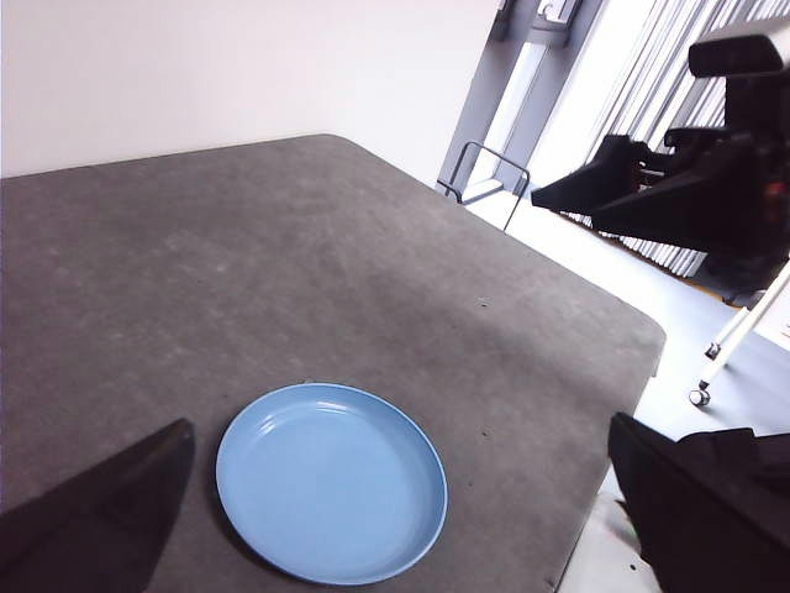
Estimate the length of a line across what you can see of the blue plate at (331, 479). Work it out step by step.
Physical span ≈ 19.7 cm
Opposite edges: (219, 451), (445, 518)
Apparent span = √((445 − 219)² + (518 − 451)²) = 236 px
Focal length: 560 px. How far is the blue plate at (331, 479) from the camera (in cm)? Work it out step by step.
Depth = focal length × physical span ÷ apparent span = 560 × 19.7 ÷ 236 = 46.7 cm
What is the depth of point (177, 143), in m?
0.91
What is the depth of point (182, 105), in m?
0.88
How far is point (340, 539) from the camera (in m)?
0.45
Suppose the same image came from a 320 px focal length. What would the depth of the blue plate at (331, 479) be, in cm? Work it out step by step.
Depth = focal length × physical span ÷ apparent span = 320 × 19.7 ÷ 236 = 26.7 cm
